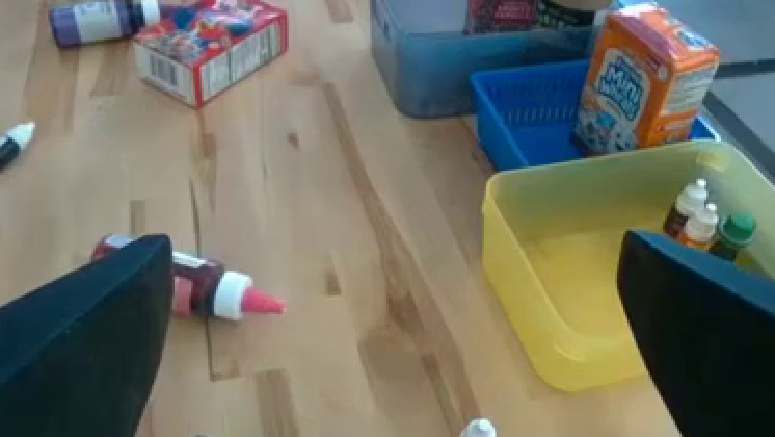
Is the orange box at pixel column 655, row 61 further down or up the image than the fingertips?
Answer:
up
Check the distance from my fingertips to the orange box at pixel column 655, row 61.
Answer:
387 mm
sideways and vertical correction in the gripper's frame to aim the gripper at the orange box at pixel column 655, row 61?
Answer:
right 189 mm and down 42 mm
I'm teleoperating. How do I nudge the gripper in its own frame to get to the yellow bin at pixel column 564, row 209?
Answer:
right 135 mm, down 139 mm and forward 317 mm
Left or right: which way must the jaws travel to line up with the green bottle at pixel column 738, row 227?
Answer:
right
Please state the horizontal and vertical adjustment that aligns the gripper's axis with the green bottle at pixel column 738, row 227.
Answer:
right 226 mm and down 129 mm
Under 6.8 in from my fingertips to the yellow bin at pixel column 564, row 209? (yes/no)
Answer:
no
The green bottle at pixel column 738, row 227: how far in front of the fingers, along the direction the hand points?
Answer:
269 mm
